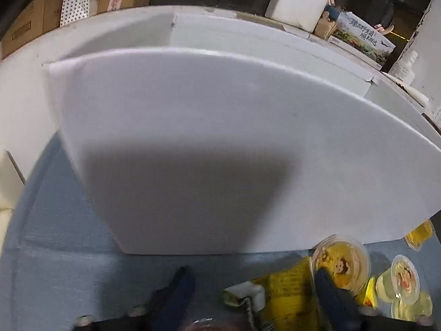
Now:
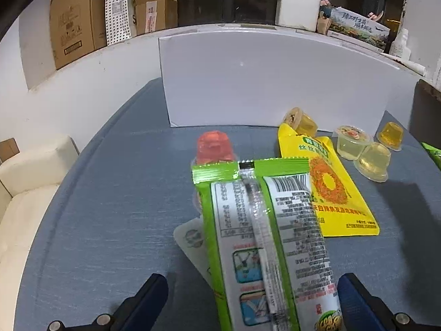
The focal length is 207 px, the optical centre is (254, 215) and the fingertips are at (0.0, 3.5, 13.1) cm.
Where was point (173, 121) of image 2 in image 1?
[118, 244]
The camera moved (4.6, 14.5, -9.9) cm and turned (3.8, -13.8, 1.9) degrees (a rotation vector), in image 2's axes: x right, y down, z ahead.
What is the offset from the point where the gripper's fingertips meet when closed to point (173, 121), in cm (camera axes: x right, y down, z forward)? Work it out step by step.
Match in image 1: (118, 244)
Lens distortion: too large to triangulate
Estimated depth ≈ 22.4 cm
Right of the camera ≈ -10.0 cm
Down from the camera ≈ -11.7 cm
From the fingertips = (right, down, depth) - fingertips = (-10.0, -11.7, 22.4) - (0.0, 3.5, 13.1) = (-10.0, -15.2, 9.3) cm
If I closed now, would that point be between the fingertips? no
